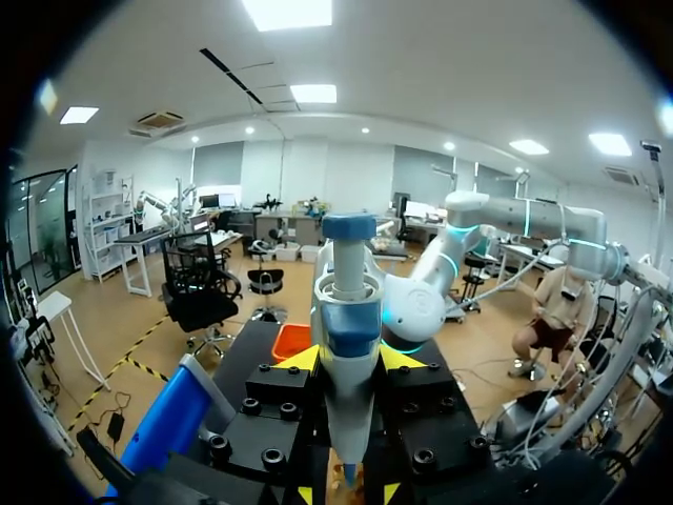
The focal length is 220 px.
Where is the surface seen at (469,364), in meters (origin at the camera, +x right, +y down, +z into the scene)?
(1.058, 0.878, 1.570)

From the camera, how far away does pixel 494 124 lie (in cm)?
239.1

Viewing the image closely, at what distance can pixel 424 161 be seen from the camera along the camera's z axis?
16.345 ft

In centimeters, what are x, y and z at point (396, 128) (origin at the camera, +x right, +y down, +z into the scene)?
(93.6, -249.2, 355.1)

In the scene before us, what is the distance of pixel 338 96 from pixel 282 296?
9.302 ft

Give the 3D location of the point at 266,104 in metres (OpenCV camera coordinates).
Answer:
(-1.249, -2.464, 2.676)

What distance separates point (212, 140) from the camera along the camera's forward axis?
13.432 feet

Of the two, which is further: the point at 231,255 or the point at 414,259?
the point at 414,259

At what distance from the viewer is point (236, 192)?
195.99 inches

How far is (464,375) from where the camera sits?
4.770 ft

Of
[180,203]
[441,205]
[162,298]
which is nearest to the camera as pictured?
[162,298]

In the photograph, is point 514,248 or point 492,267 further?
point 492,267

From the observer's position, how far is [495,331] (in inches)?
79.91

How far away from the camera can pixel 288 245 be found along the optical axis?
3.822 meters

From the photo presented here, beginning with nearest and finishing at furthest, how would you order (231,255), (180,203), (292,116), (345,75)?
(345,75) → (180,203) → (292,116) → (231,255)

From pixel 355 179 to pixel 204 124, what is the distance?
11.715 ft

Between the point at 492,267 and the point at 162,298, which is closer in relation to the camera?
the point at 162,298

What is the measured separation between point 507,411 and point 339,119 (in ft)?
14.006

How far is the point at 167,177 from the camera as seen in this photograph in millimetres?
3873

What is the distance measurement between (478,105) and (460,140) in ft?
4.992

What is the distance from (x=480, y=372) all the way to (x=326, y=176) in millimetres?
4793

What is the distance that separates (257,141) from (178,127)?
7.036 feet

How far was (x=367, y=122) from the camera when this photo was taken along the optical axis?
11.003 feet
